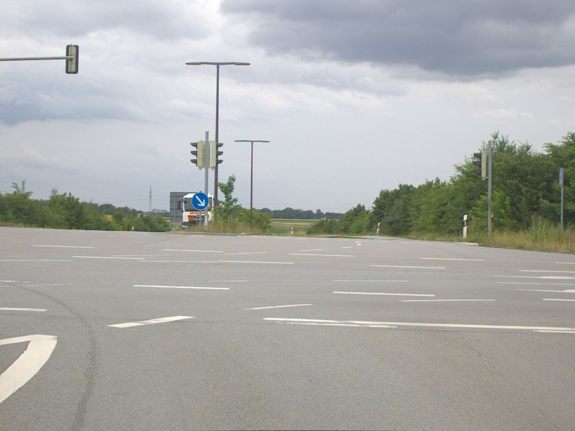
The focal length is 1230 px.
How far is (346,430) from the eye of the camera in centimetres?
801

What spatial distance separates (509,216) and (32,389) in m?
40.5

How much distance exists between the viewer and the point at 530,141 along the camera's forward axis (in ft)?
167

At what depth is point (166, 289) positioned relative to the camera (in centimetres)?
1769

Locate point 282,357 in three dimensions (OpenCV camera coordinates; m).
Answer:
(-0.04, 1.29, 11.26)

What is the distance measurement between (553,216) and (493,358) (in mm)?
36748

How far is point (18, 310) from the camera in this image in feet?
46.8

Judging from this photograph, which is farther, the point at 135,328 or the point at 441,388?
the point at 135,328

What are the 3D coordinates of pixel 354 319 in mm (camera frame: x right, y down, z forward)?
(789, 1215, 14432)

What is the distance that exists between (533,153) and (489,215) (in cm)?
340

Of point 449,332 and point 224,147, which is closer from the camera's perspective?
point 449,332

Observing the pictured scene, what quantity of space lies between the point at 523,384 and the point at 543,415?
4.72ft

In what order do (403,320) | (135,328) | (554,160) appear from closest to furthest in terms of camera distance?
(135,328), (403,320), (554,160)

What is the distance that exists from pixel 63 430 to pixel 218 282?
449 inches

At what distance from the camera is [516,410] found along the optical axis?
29.0 feet

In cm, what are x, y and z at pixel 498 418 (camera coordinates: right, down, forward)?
(146, 139, 849)

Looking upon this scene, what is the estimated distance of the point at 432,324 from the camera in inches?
561

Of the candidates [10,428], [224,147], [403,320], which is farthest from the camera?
[224,147]

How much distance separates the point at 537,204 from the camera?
47813 mm

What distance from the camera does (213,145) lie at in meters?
44.0

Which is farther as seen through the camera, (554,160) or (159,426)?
(554,160)

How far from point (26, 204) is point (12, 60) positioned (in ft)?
72.2

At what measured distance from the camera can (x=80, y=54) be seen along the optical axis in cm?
4427
